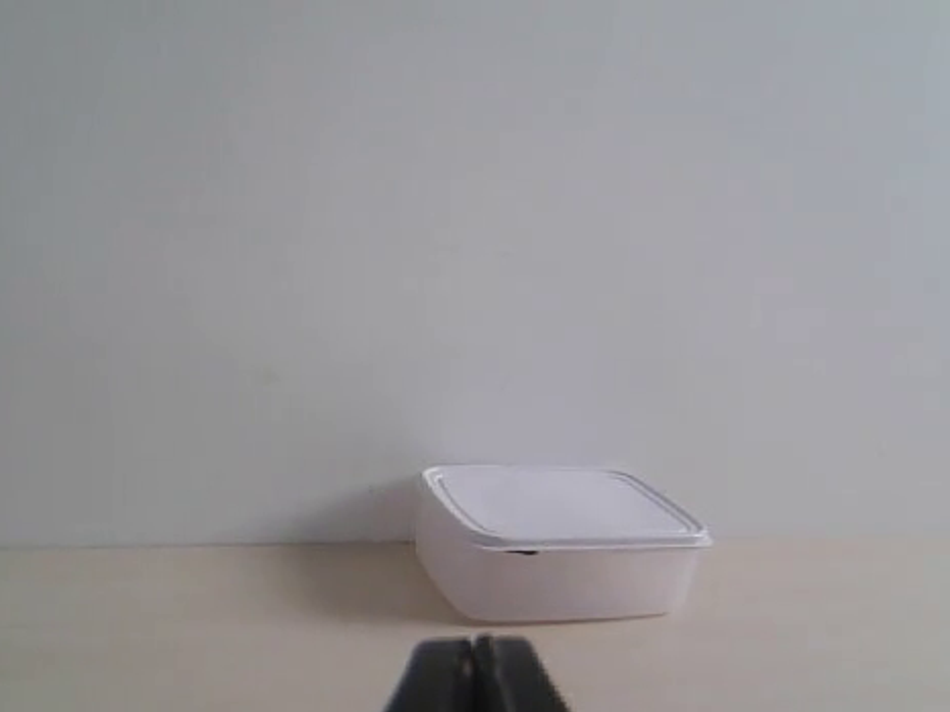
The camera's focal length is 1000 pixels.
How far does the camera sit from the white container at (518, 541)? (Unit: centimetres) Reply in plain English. From where the picture was taken, the white container at (518, 541) is about 62.0 cm away.
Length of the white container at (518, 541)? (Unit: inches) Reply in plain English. The estimated length of the white container at (518, 541) is 7.8 in.
